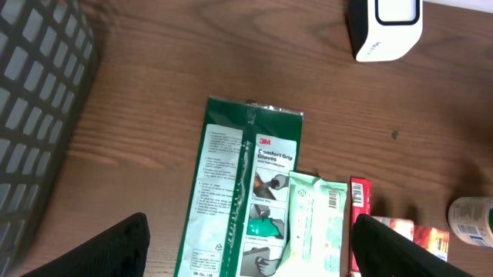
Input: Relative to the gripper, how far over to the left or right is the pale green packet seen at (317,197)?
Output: Right: 9.1 cm.
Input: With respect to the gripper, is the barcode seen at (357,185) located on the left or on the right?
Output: Right.
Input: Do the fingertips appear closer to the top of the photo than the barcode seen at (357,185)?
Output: Nope.
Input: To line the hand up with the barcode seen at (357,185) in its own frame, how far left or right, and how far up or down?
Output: Right: 15.5 cm; down: 14.4 cm.
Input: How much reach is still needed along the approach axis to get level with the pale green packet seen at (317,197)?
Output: 19.0 cm.
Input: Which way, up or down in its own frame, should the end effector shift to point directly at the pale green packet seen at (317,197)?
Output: Down.
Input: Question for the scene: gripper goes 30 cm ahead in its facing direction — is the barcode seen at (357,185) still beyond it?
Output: Nope.
